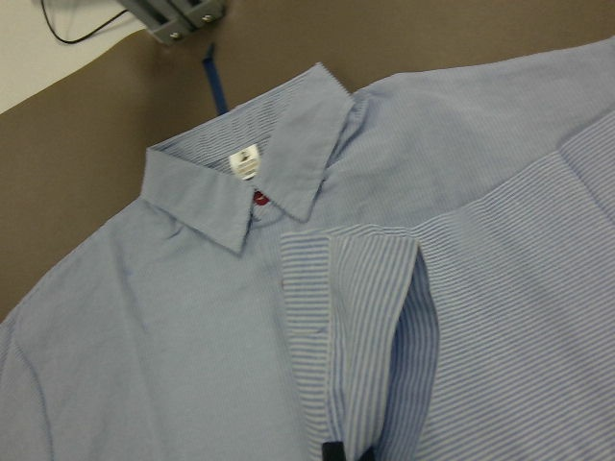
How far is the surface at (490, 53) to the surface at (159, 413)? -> 36.1 centimeters.
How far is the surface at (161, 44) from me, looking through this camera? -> 39.7 centimeters.
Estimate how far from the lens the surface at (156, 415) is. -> 34.6 centimeters.
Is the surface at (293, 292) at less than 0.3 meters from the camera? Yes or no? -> Yes.
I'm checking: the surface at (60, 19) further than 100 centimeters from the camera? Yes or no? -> No.
